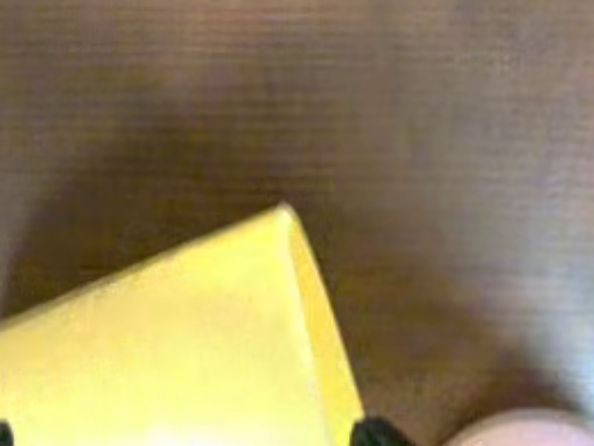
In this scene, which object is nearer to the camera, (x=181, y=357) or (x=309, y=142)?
(x=181, y=357)

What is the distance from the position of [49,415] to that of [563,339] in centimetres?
12.0

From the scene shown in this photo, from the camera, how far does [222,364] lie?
0.137 m

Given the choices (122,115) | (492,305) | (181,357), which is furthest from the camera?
(492,305)

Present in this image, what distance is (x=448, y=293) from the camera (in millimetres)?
180

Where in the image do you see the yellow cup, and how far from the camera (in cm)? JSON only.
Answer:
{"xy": [147, 378], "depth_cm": 13.6}

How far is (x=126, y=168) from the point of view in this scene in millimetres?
164

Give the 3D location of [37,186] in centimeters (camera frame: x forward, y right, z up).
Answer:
(16.2, -5.9, 0.8)

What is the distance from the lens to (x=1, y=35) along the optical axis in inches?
6.08

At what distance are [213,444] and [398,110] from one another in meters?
0.083

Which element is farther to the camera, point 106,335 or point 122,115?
point 122,115

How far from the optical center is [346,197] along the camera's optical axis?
0.565ft

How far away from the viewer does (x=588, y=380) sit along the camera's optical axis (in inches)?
7.45

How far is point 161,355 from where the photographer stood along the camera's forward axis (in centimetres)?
13.7

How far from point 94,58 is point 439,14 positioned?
7.6 centimetres

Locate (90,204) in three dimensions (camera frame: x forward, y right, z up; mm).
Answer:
(165, -47, 4)

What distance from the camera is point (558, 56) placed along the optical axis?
0.172 metres

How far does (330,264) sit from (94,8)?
0.078 metres
